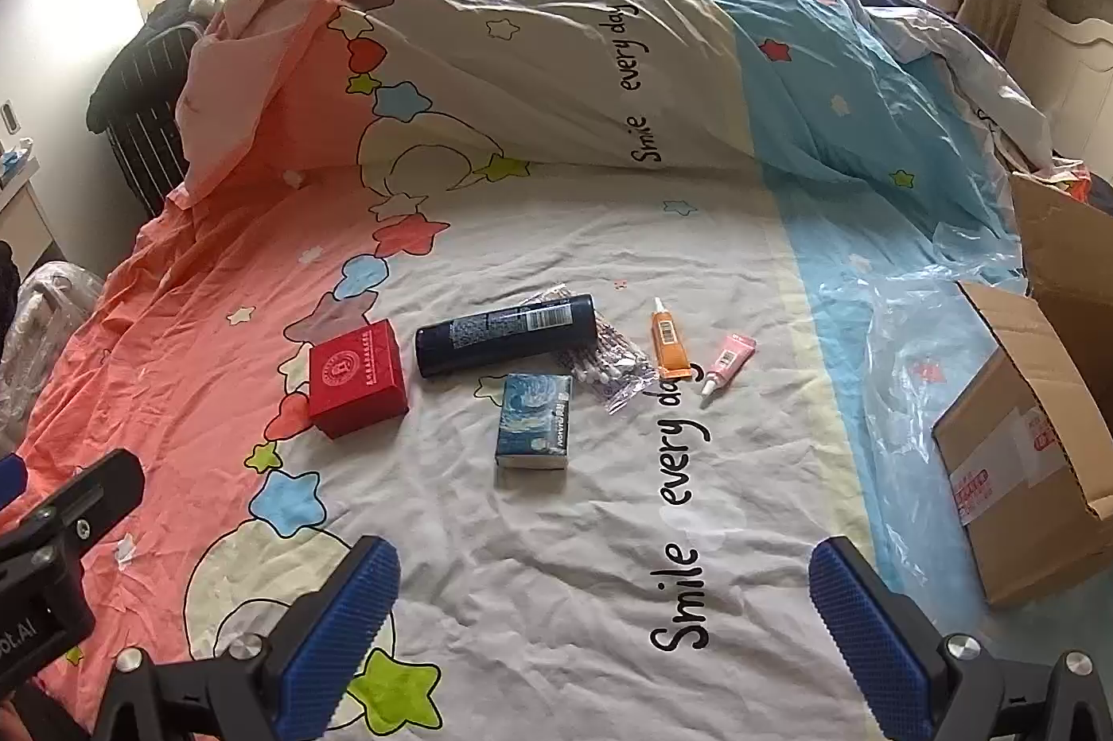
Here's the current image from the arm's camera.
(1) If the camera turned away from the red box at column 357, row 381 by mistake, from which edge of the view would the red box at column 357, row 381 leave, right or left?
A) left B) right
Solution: A
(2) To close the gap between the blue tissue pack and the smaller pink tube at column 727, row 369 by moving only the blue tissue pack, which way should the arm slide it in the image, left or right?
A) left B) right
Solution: B
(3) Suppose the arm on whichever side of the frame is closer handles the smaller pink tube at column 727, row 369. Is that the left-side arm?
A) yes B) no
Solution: B
